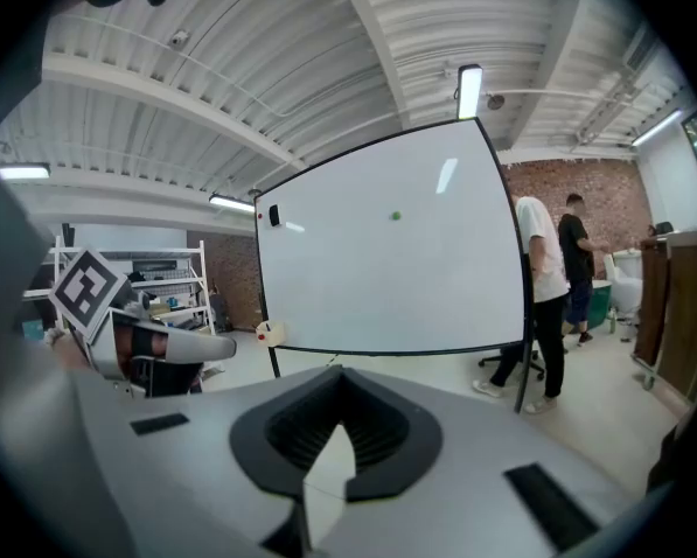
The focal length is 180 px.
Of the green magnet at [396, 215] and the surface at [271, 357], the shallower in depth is the green magnet at [396, 215].
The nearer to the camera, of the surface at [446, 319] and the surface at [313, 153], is the surface at [446, 319].
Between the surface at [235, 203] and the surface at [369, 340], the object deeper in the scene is the surface at [235, 203].
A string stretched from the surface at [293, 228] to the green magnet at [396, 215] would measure 49.8 cm.
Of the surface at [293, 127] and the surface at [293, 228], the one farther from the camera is the surface at [293, 127].
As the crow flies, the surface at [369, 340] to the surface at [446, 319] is 32.1 cm.
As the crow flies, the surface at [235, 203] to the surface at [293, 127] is 129.7 cm.
